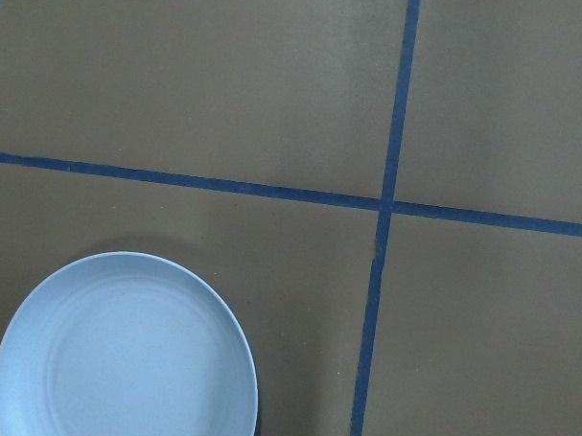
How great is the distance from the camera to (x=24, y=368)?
391 millimetres

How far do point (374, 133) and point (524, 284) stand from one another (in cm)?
17.1

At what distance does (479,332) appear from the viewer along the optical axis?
1.163ft

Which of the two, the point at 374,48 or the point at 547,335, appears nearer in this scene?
the point at 547,335

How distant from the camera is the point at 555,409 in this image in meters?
0.343

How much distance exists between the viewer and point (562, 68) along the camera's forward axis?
359 mm

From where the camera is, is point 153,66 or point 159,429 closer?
point 159,429

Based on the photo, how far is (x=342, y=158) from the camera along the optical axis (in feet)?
1.242

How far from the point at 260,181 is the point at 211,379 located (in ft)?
0.574

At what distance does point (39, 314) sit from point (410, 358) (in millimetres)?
320

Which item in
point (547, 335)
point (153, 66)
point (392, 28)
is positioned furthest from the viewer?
point (153, 66)

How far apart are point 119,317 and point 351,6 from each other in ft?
1.120

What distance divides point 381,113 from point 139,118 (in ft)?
0.715

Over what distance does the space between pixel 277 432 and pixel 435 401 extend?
133mm

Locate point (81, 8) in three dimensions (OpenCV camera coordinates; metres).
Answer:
(-0.201, -0.201, 0.424)

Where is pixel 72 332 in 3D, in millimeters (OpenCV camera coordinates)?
(-195, 102, 395)

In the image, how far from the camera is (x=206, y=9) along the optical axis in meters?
0.405

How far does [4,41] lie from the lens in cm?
43.3

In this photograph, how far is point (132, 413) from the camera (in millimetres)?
386

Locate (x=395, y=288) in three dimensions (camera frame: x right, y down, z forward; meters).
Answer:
(0.086, 0.059, 0.365)

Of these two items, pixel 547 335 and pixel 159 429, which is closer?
pixel 547 335

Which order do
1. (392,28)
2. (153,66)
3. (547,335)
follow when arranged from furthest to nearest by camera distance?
(153,66), (392,28), (547,335)

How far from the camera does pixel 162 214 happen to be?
0.399 meters
